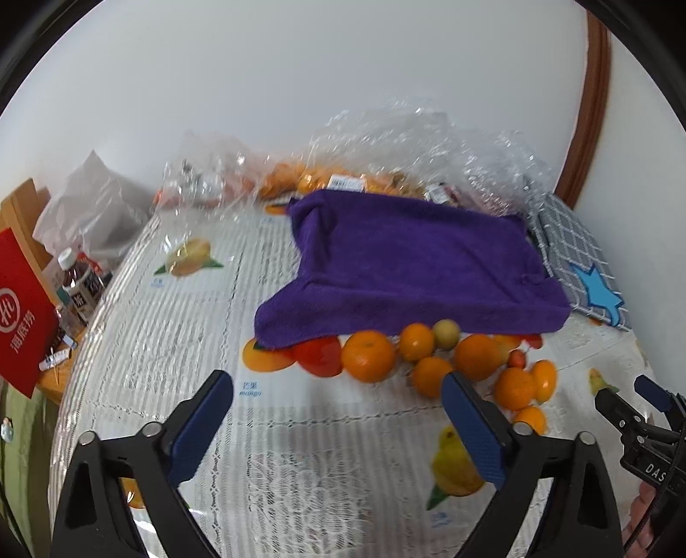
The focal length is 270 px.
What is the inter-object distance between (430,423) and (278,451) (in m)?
0.115

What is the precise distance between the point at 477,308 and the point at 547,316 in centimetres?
11.2

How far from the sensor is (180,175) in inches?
11.56

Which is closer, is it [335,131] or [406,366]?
[406,366]

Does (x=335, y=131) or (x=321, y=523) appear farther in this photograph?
(x=335, y=131)

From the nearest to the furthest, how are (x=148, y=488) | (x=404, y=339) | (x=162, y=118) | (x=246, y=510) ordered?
(x=148, y=488) → (x=246, y=510) → (x=404, y=339) → (x=162, y=118)

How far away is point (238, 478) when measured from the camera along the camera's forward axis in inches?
5.05

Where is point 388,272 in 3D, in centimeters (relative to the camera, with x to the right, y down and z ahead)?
(5.1, -0.8, 29.4)

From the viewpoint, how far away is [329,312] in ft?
0.715

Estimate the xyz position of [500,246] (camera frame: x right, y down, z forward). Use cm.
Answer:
(25.5, -5.7, 37.6)

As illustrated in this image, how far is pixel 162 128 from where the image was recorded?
0.374 meters

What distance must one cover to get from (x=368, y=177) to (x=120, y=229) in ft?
1.516

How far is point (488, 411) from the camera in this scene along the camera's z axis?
72 millimetres

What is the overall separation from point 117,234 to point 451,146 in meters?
0.640

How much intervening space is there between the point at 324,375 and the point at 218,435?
0.096m

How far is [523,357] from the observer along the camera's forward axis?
20.9cm

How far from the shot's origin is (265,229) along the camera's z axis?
342 millimetres

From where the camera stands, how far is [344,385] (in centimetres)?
19.4

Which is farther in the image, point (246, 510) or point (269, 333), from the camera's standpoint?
point (269, 333)

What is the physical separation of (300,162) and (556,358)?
0.477 metres

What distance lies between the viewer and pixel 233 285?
0.849 ft

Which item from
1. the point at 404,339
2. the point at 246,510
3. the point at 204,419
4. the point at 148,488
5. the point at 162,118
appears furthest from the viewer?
the point at 162,118

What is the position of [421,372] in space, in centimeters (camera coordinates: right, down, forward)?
(6.0, 7.0, 18.7)
